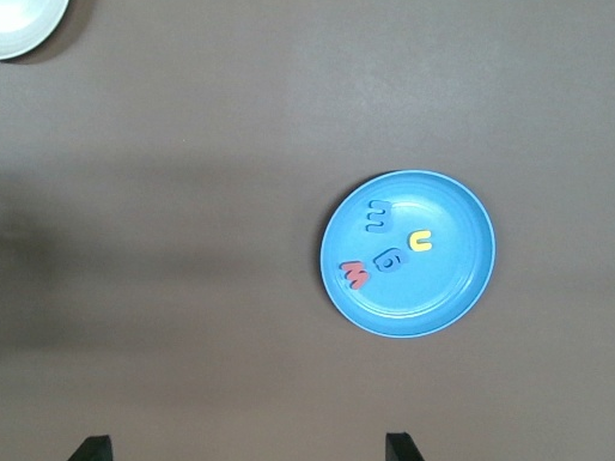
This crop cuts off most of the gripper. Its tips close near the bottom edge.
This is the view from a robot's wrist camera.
how much to nudge the hand left or right for the blue plate @ (458, 212)
Measure in millimetres.
Answer: 217 to the right
What is the depth gap between the gripper fingertips and the blue plate @ (458, 212), along the approach direction only, in millimetres? Digits only.
Answer: 374
